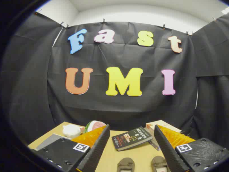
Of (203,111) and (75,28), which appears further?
(75,28)

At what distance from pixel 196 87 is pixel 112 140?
3.649 feet

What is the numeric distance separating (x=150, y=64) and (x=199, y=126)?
1.021 meters

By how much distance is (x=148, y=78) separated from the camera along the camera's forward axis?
0.851 metres

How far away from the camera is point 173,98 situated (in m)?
0.815

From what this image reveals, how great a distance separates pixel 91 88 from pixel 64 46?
0.771 meters

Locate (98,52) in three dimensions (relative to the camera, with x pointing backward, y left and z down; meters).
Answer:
(-0.921, 0.188, -0.403)

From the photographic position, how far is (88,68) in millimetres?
930

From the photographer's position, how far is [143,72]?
33.80 inches

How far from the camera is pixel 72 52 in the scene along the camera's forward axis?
3.117ft

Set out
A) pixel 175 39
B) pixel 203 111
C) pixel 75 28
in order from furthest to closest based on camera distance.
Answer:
pixel 75 28
pixel 175 39
pixel 203 111

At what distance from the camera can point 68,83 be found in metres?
0.938

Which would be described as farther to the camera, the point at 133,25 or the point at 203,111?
the point at 133,25

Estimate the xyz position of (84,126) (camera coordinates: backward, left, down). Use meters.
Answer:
(-0.880, 0.356, 0.497)

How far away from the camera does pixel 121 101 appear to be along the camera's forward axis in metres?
0.861

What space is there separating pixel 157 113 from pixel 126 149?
0.558 meters

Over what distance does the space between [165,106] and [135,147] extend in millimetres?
580

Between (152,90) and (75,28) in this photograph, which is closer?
(152,90)

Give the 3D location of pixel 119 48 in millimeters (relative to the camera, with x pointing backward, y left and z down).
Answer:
(-894, -36, -452)

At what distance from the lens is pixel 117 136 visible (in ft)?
1.908

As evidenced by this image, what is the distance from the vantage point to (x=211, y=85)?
53.7cm

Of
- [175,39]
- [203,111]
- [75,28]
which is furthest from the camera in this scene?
[75,28]

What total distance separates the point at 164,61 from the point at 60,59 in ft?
4.031
